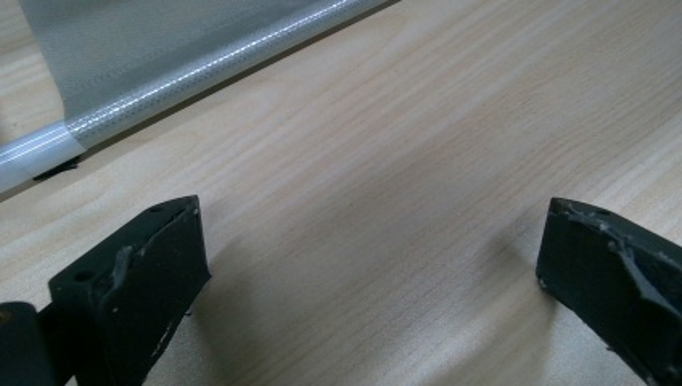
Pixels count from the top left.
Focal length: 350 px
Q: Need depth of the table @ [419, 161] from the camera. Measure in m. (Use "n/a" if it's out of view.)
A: Around 0.118 m
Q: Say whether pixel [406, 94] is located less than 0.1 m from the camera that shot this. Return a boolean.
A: False
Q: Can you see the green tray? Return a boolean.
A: False
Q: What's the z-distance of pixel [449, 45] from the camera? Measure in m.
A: Around 0.143 m
